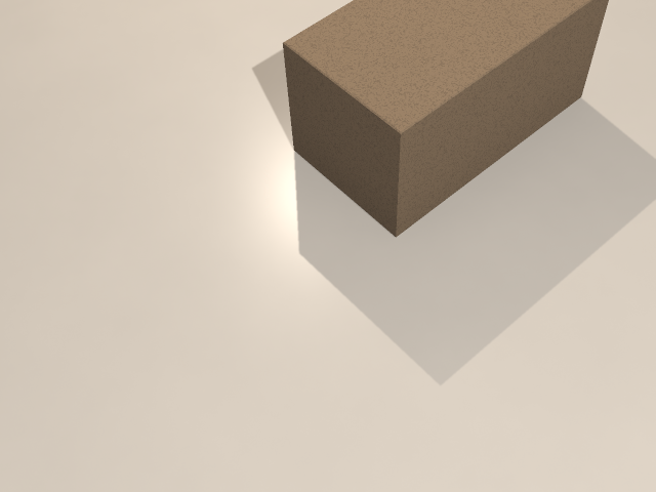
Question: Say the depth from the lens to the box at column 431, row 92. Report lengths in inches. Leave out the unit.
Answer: 19.1

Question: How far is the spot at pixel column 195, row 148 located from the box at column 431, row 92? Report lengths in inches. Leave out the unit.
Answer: 7.6

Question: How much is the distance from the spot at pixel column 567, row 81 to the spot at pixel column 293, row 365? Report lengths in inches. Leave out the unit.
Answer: 10.7

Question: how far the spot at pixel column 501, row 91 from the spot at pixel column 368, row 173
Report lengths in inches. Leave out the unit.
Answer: 3.8

